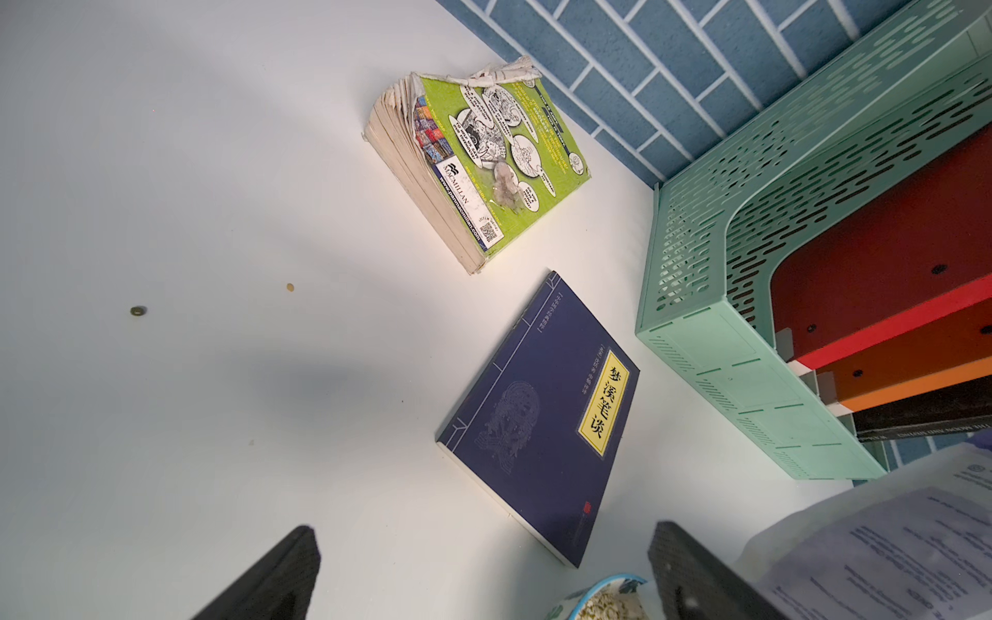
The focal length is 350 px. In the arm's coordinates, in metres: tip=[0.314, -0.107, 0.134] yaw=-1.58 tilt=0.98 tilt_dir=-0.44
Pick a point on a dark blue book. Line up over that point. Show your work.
Dark blue book: at (532, 433)
Going straight down, the gripper lands at: (366, 506)
Offset right in the image ≈ 0.114 m
Offset up in the image ≈ 0.042 m
Image right, in the arm's axes = (cos(yaw), sin(yaw)) = (cos(-1.58), sin(-1.58)) = (-0.009, -1.000)
Image up, in the arm's axes = (-sin(yaw), cos(yaw)) = (1.000, -0.009)
Move = offset right · image right + offset up · image up = 0.114 · (-0.009, -1.000) + 0.042 · (1.000, -0.009) = (0.041, -0.114) m
Goal = tip + move = (0.314, -0.107) + (0.041, -0.114) = (0.355, -0.221) m
Distance to move = √(0.041² + (-0.114)²) = 0.121 m
Already lined up (within 0.02 m)? 0.121 ≥ 0.02, so no
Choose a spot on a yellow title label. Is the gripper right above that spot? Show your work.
Yellow title label: at (607, 397)
Going straight down, the gripper lands at: (366, 506)
Offset right in the image ≈ 0.199 m
Offset up in the image ≈ 0.077 m
Image right, in the arm's axes = (cos(yaw), sin(yaw)) = (cos(-1.58), sin(-1.58)) = (-0.009, -1.000)
Image up, in the arm's axes = (-sin(yaw), cos(yaw)) = (1.000, -0.009)
Move = offset right · image right + offset up · image up = 0.199 · (-0.009, -1.000) + 0.077 · (1.000, -0.009) = (0.075, -0.200) m
Goal = tip + move = (0.314, -0.107) + (0.075, -0.200) = (0.389, -0.307) m
Distance to move = √(0.075² + (-0.200)²) = 0.214 m
Lined up (within 0.02 m)? 0.214 ≥ 0.02, so no
